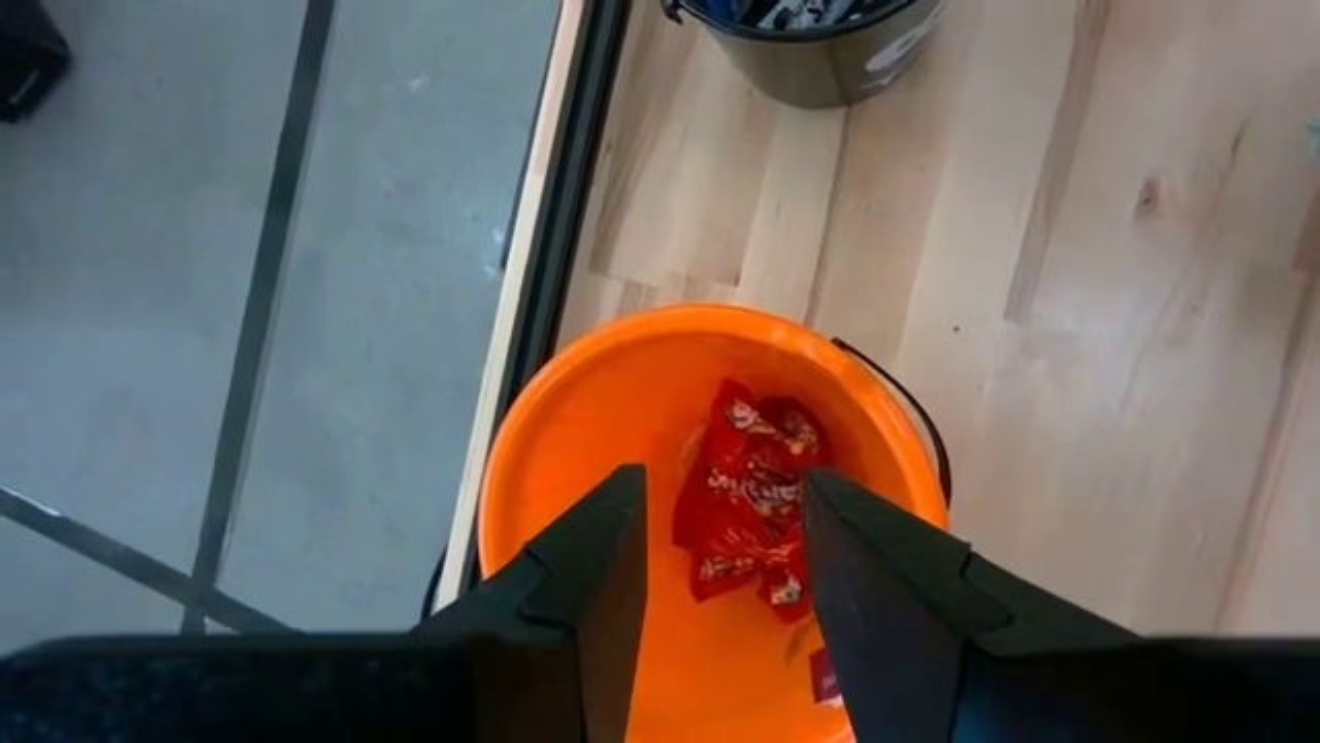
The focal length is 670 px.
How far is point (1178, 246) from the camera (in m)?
0.306
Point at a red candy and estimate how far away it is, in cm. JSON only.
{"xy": [764, 444], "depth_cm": 31.7}
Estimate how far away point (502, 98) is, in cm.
133.2
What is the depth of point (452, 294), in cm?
136.8
